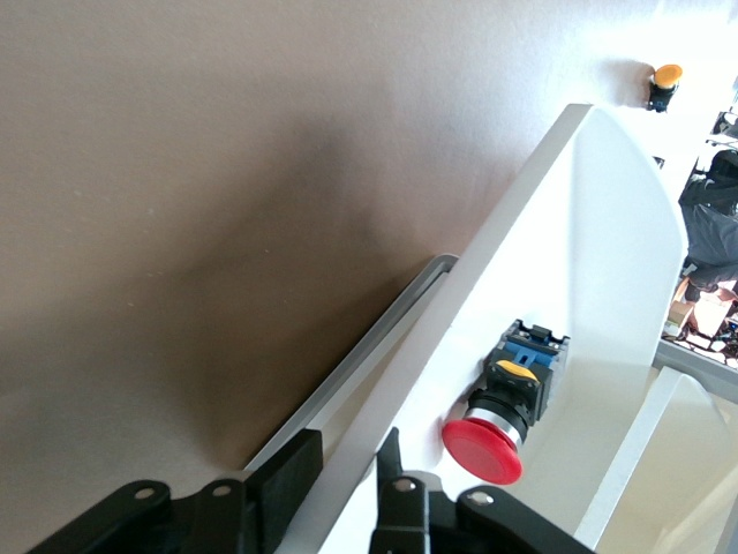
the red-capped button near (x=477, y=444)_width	4 centimetres
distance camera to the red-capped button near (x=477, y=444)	19 centimetres
